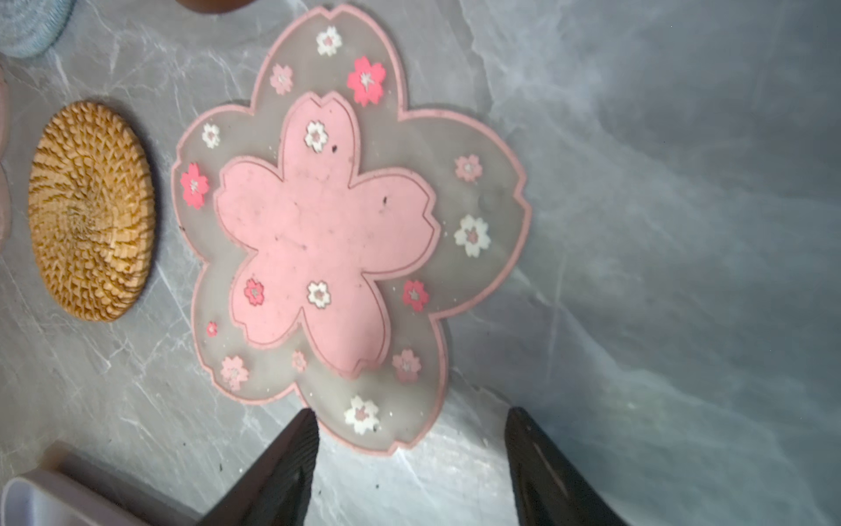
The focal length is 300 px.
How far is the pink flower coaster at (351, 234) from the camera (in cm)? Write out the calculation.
True size ≈ 14.1 cm
Opposite edges: (245, 402), (404, 88)
Size in pixels = √((404 - 245)² + (402 - 88)²) = 352 px
Distance = focal length × true size / size in pixels = 300 × 14.1 / 352 = 12.0 cm
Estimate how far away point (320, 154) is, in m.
0.12
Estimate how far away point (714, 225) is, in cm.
7.9
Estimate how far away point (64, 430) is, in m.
0.18
